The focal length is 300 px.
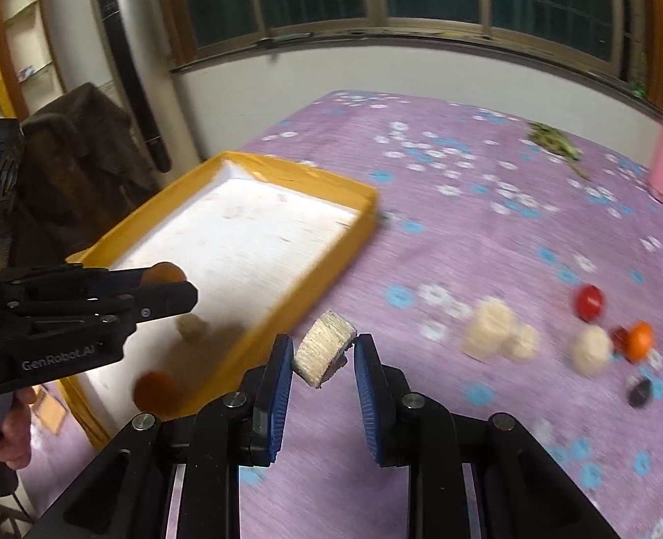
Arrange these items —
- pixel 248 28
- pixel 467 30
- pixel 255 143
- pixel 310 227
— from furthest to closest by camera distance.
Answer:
pixel 248 28, pixel 467 30, pixel 255 143, pixel 310 227

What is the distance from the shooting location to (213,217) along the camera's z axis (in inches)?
13.08

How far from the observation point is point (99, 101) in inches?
25.18

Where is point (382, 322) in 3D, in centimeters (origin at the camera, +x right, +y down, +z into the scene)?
(3.9, 4.0, 22.4)

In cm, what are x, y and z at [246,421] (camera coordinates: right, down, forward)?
(-2.4, 4.3, 7.5)

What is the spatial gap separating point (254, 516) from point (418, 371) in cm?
14.6

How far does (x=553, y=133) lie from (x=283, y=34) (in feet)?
4.722

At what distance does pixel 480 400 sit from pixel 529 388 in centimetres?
4.0

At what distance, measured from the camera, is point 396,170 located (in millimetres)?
370

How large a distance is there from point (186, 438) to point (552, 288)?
0.285 metres

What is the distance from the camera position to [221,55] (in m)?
1.310

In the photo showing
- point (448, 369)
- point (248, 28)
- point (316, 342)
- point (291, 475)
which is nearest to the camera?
point (316, 342)

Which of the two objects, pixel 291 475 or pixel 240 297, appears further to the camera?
pixel 240 297

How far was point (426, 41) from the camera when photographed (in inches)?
35.58

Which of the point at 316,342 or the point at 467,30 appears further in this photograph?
the point at 467,30

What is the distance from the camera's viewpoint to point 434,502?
4.5 cm

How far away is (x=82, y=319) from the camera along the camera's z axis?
0.284 feet

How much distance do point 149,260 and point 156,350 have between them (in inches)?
4.74

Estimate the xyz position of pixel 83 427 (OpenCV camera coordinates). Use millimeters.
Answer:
(-174, 114, 137)

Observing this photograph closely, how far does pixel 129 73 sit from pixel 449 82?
1.647 metres

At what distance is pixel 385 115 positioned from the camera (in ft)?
1.588

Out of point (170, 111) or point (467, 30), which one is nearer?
point (467, 30)

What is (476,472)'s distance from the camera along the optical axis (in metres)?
0.063
